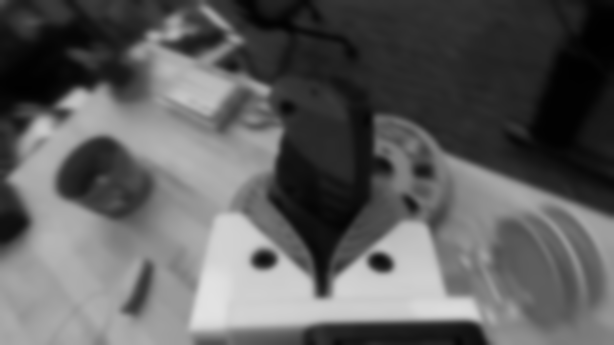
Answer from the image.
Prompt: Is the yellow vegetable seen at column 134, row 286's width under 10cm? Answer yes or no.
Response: Yes

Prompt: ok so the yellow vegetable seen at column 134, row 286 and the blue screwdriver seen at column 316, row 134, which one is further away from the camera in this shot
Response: The yellow vegetable

